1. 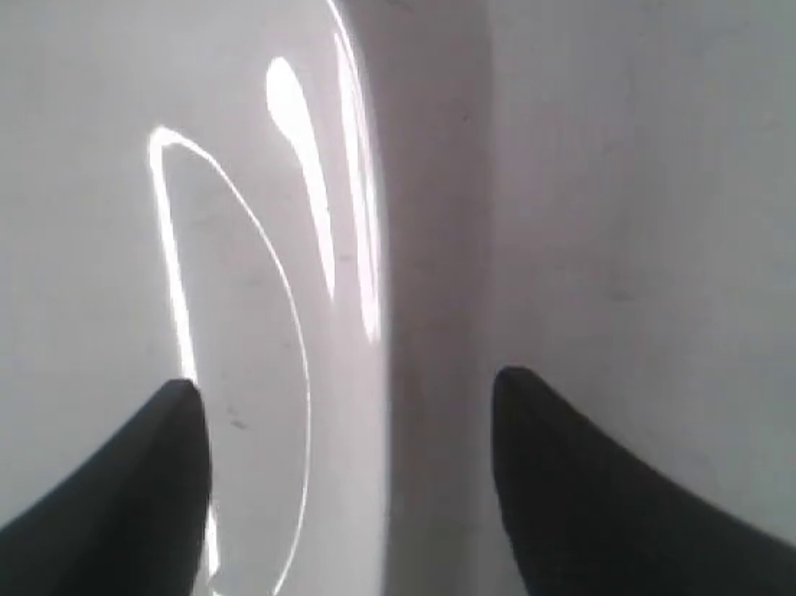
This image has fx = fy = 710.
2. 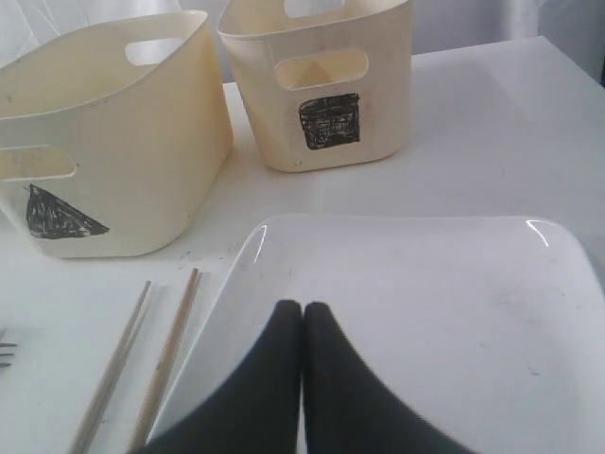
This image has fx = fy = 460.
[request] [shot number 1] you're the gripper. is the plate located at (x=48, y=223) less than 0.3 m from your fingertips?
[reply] yes
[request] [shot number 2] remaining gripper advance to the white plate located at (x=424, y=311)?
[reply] approx. 0.162 m
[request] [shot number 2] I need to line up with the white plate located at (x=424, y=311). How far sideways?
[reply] right: 0.084 m
